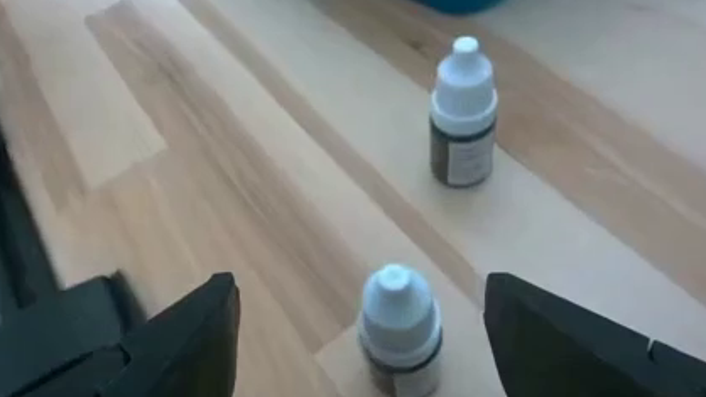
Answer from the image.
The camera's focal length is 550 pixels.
Give the depth of the point at <184, 22> relative to the camera. (Unit: centimeters) Round it.
25 centimetres, roughly.

Give the depth of the point at <401, 392> relative to the camera. (Unit: centimeters) Round it.
13 centimetres, roughly.

Give the depth of the point at <22, 261> relative to the camera. (Unit: centimeters) Round it.
18 centimetres, roughly.

